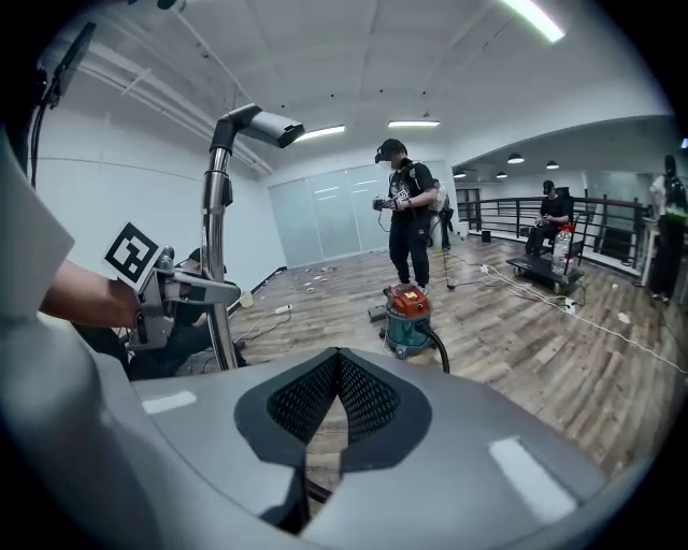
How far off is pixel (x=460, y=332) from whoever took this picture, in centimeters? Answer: Approx. 108.4 centimeters
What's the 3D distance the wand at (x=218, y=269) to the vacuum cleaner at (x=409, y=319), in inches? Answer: Approx. 38.4 inches
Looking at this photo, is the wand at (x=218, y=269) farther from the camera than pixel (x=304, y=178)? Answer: No
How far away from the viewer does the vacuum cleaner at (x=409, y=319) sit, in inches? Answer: Approx. 36.3 inches
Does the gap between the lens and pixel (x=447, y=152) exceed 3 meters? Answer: Yes
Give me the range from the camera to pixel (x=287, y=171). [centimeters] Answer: Approx. 389.2 centimeters
